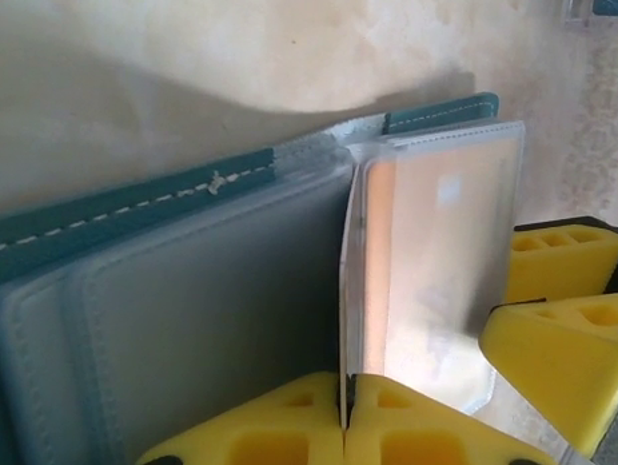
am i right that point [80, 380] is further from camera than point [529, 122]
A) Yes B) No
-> B)
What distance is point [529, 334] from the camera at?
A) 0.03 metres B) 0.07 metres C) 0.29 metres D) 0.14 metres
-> D)
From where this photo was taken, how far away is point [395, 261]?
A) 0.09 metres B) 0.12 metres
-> B)
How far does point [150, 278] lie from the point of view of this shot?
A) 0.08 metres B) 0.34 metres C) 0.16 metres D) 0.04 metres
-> A)
